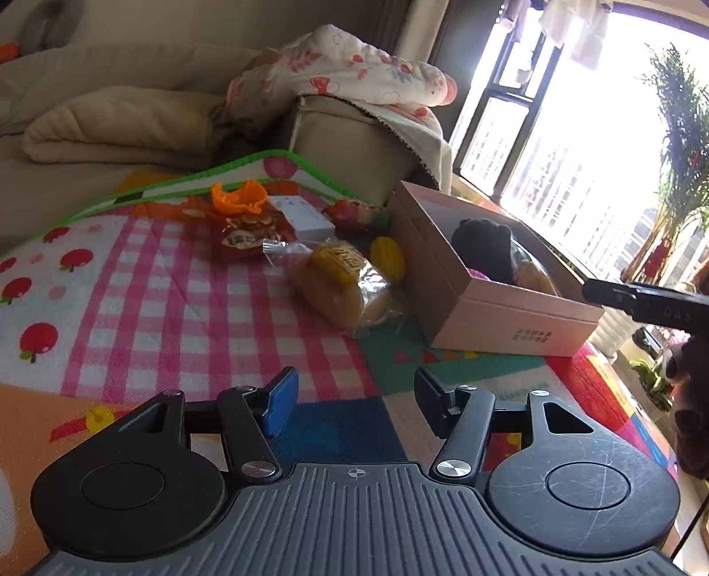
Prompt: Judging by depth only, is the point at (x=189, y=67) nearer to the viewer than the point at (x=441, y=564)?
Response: no

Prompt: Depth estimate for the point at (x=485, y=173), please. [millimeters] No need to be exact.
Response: about 2868 millimetres

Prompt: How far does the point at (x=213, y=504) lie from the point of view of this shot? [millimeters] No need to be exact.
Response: about 48 millimetres

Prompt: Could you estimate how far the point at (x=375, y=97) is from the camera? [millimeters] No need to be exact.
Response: about 466 millimetres

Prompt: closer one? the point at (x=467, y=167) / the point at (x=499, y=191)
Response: the point at (x=499, y=191)

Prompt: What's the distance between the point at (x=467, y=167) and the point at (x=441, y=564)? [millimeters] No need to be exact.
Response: about 3520 millimetres

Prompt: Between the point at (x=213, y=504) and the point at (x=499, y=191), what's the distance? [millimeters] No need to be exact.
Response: about 3049 millimetres

